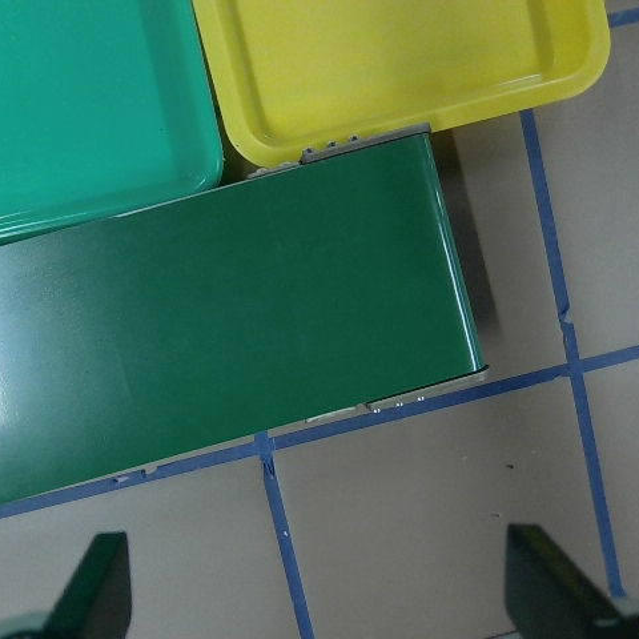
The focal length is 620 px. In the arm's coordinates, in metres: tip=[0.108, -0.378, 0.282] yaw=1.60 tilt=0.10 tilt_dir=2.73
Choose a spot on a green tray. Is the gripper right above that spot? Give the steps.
Green tray: pixel (0, 120)
Spot straight below the gripper: (274, 407)
Gap right in the image: about -0.180 m
Gap up in the image: about 0.192 m
Image right, in the arm's axes = (cos(yaw), sin(yaw)) = (cos(1.60), sin(1.60)) = (-0.029, 1.000)
Image up, in the arm's axes = (-sin(yaw), cos(yaw)) = (-1.000, -0.029)
Move = gap right * image right + gap up * image up = -0.180 * (-0.029, 1.000) + 0.192 * (-1.000, -0.029) = (-0.187, -0.186) m
Goal = tip + move = (0.108, -0.378) + (-0.187, -0.186) = (-0.079, -0.564) m
Length of the move = sqrt((-0.187)^2 + (-0.186)^2) = 0.264 m
Lined up (within 0.02 m)? 0.264 >= 0.02, so no
